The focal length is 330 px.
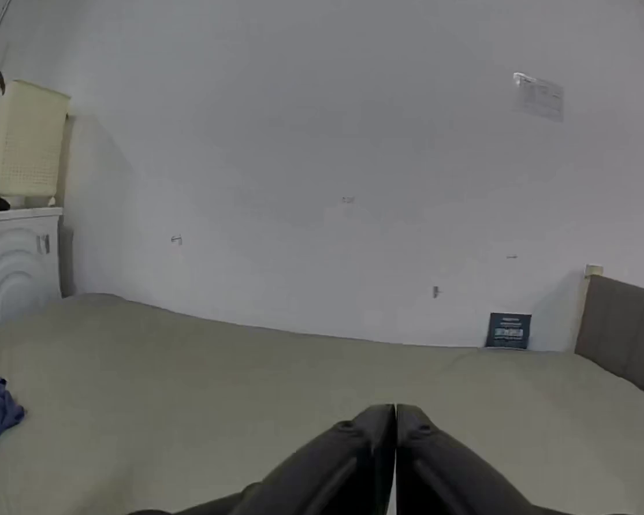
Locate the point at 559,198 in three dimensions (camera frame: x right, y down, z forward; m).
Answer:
(0.870, -0.231, 0.981)

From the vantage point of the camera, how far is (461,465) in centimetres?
6.3

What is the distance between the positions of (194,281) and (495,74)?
135.7 cm

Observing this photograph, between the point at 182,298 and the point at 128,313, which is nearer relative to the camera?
the point at 128,313

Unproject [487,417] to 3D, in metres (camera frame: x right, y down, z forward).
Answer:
(0.343, 0.352, 0.588)

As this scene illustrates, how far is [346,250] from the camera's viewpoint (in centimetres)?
110.9

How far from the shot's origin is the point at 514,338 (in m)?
1.06

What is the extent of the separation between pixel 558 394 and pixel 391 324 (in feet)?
1.98

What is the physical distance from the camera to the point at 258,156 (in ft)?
3.67

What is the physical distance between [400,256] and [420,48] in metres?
0.77

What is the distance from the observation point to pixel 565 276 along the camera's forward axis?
1.00m

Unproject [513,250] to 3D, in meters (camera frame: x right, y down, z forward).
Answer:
(0.678, -0.027, 1.029)

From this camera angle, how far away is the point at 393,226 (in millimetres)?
1081

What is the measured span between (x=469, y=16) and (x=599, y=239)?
1.03 metres

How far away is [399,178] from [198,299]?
855 millimetres

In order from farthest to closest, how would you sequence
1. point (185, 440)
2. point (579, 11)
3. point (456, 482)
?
point (579, 11)
point (185, 440)
point (456, 482)

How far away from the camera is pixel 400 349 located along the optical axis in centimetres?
99.4

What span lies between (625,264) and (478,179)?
2.547 feet

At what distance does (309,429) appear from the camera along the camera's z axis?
56.9 cm

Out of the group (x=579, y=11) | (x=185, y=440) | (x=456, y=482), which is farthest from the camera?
(x=579, y=11)

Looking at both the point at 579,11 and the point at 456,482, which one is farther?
the point at 579,11

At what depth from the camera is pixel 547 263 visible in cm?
101.3

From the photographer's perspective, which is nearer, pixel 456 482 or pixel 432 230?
pixel 456 482
